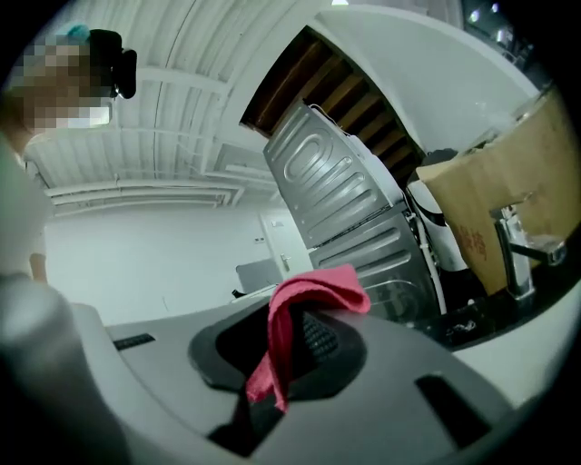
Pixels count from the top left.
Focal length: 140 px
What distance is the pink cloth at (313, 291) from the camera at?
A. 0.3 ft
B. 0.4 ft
A
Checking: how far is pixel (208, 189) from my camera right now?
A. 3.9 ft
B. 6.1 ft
B
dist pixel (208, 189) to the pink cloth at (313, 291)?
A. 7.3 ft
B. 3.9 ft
A
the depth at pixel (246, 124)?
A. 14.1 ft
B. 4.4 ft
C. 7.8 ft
B
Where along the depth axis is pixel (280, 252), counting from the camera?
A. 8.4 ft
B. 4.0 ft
A
